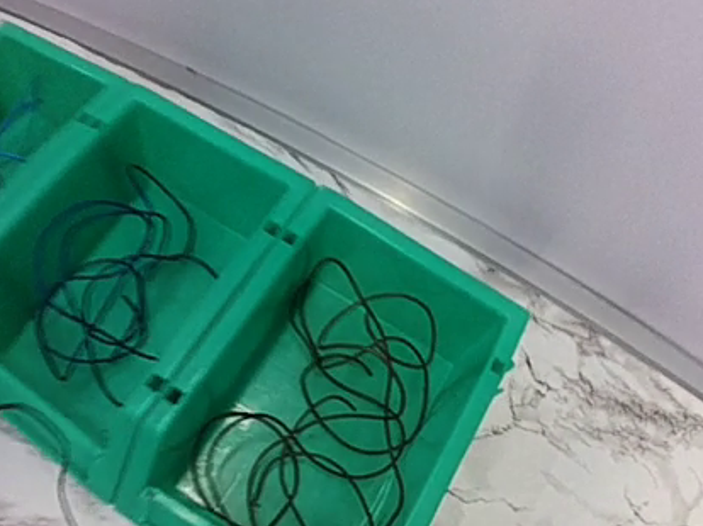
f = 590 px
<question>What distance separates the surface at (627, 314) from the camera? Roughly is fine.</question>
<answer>~38 centimeters.</answer>
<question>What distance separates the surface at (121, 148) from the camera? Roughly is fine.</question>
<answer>~30 centimeters.</answer>
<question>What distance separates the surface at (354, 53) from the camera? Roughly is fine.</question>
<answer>~34 centimeters.</answer>
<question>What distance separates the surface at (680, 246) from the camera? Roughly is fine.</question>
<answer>~32 centimeters.</answer>
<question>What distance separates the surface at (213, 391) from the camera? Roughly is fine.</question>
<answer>~26 centimeters.</answer>
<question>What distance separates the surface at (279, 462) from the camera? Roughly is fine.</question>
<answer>~29 centimeters.</answer>
